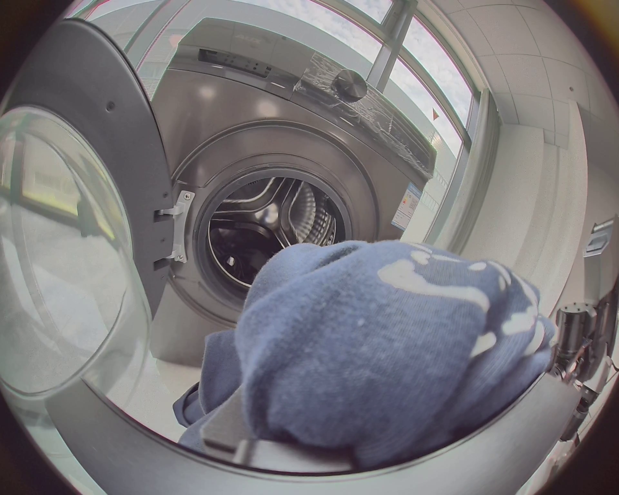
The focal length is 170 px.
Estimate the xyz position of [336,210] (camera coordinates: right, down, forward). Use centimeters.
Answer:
(5.4, -7.4, 32.6)

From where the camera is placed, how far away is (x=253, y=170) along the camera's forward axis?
0.790 feet

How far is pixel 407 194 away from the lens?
0.346 m

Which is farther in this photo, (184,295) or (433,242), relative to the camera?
(433,242)

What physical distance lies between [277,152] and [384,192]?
0.750 ft

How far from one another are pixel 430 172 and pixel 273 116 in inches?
14.54

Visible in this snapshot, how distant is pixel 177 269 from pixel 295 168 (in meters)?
0.284

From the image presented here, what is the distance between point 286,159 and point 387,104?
23.3 cm

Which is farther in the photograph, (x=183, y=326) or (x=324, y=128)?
(x=183, y=326)

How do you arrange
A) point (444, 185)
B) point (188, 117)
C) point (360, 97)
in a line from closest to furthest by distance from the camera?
1. point (188, 117)
2. point (360, 97)
3. point (444, 185)

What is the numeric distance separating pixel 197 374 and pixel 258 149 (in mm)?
620

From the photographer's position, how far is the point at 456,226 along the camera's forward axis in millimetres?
1387

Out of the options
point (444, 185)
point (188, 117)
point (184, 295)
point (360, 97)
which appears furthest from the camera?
point (444, 185)

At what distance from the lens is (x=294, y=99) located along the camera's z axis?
0.202 m

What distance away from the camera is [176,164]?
19.6 centimetres

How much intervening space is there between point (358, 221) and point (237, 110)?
0.296 metres

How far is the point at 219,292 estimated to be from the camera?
1.043ft

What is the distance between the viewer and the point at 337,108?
22.2 cm

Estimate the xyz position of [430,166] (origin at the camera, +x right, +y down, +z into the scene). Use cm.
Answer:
(29.7, -19.7, 32.7)

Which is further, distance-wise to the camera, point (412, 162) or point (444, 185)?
point (444, 185)

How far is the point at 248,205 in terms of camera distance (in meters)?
0.517

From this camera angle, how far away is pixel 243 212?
1.716 ft

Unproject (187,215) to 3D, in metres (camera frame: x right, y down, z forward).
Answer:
(-0.197, -0.051, 0.234)
